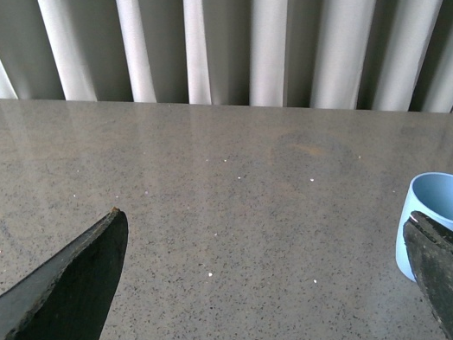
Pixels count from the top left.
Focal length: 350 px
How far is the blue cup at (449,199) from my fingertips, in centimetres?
34.5
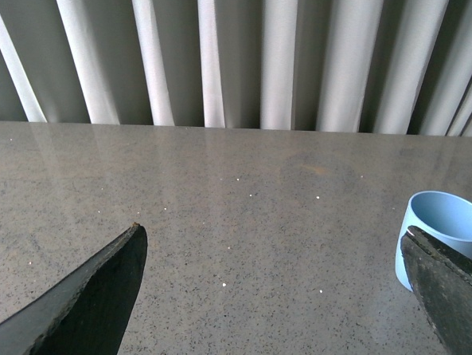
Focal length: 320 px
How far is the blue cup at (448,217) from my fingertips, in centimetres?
34.5
